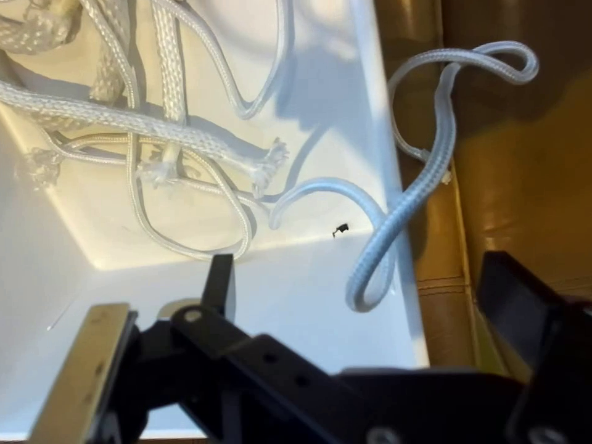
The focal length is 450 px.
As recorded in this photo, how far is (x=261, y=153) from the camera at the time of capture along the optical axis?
0.32 m

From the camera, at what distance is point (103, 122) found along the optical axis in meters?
0.31

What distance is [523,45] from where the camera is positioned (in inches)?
11.15

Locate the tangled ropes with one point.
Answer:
[87,111]

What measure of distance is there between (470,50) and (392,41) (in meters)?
0.05

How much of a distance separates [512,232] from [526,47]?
0.429 feet

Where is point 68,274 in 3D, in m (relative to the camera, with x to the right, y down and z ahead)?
(-0.188, 0.044, 0.367)

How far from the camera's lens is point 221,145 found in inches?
12.64

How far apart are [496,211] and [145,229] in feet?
0.89

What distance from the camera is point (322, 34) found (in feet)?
0.92

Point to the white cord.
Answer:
[427, 180]

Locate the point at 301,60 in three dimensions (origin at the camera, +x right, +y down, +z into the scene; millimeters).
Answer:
(3, -103, 289)

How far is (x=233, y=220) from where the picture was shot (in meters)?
0.35

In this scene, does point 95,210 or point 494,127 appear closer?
point 494,127

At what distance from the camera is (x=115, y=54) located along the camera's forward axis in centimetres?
29.6

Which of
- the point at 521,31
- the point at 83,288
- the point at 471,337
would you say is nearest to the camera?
the point at 521,31

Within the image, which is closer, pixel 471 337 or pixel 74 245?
pixel 471 337

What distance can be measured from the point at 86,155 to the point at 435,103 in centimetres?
25.3

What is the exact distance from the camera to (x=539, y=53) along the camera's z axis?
0.937 feet
